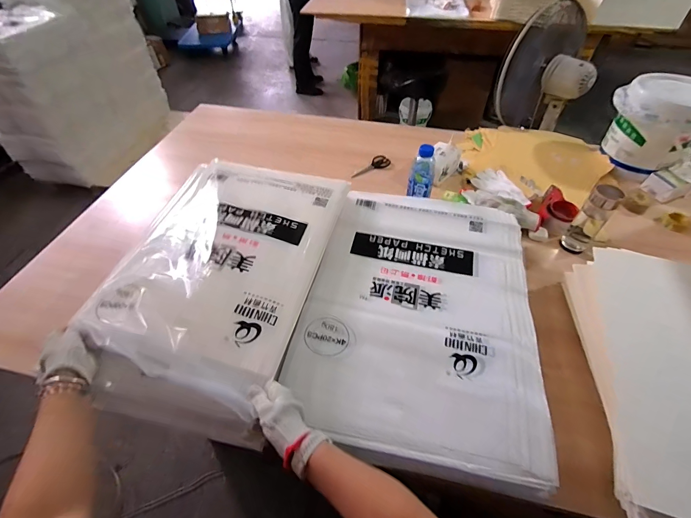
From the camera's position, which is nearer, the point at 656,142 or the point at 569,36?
the point at 656,142

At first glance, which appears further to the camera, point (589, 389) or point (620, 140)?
point (620, 140)

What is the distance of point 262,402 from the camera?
51.3 centimetres

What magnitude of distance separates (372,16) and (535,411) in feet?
7.906

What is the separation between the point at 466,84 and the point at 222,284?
249.2 centimetres

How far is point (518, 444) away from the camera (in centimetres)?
53.6

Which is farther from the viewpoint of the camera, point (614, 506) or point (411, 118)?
point (411, 118)

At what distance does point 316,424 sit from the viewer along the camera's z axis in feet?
1.883

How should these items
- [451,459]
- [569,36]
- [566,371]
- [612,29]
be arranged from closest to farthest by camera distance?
1. [451,459]
2. [566,371]
3. [569,36]
4. [612,29]

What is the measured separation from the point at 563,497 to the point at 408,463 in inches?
12.63

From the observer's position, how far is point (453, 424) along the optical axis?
0.568 m

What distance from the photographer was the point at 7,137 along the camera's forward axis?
1830 millimetres

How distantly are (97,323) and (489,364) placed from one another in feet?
2.250

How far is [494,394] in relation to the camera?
0.580 metres

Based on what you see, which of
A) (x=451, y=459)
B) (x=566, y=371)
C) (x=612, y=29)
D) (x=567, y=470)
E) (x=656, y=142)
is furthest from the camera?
(x=612, y=29)

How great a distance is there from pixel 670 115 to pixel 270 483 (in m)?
1.687

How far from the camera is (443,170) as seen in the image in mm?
1074

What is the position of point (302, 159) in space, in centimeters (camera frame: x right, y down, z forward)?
(-14.6, -34.0, 115.3)

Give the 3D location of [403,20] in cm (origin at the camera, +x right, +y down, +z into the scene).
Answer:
(36.7, -149.8, 213.1)

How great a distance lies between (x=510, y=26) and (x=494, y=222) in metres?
1.913

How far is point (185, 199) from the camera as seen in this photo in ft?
2.719

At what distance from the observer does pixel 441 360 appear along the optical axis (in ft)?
2.034

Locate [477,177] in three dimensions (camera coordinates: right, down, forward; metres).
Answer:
(0.417, -0.256, 1.067)
